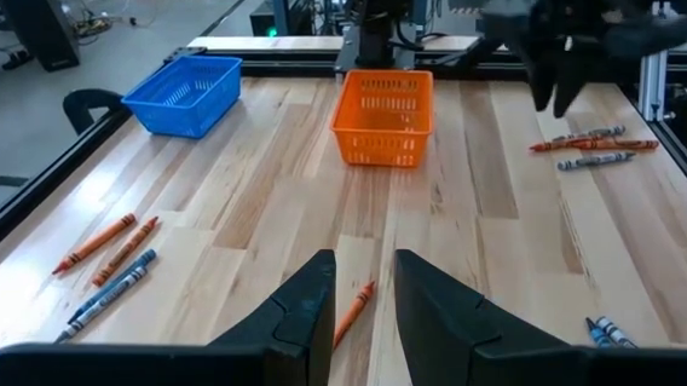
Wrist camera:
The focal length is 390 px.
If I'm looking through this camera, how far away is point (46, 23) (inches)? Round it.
110 inches

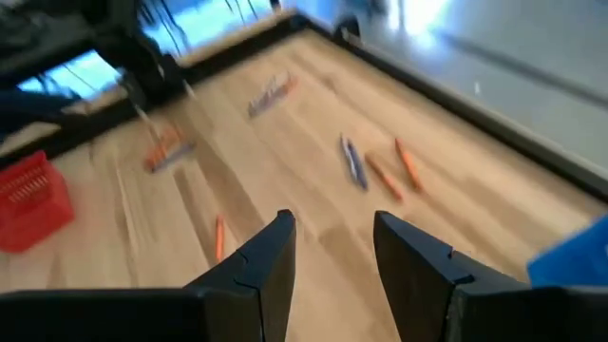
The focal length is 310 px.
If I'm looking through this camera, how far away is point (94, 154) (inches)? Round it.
23 inches

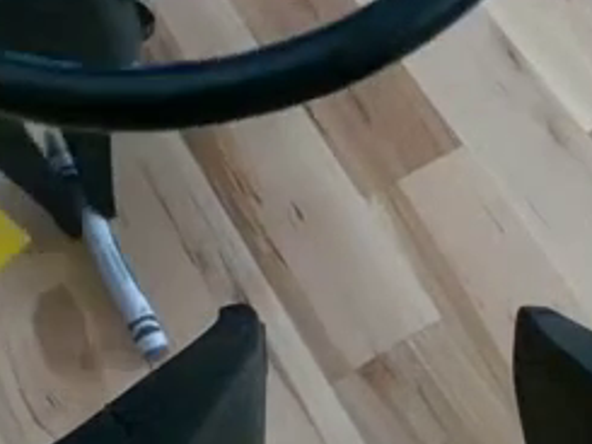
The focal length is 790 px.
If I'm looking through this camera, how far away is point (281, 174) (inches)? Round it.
11 inches

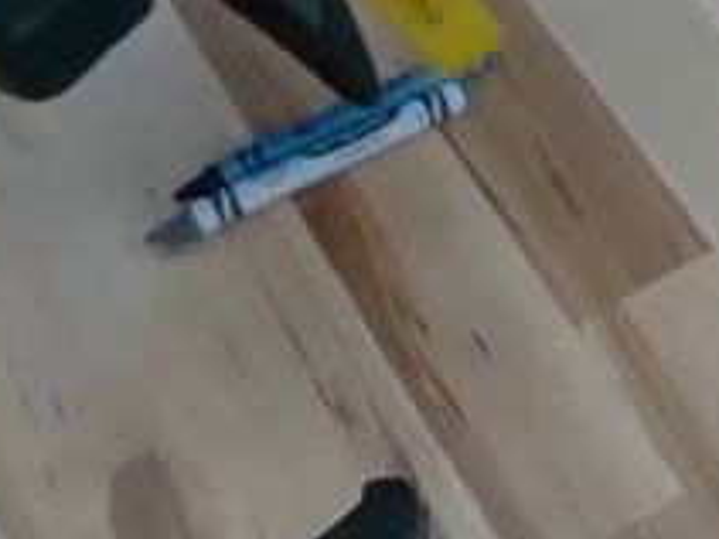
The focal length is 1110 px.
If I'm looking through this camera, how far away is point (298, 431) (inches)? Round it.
10 inches

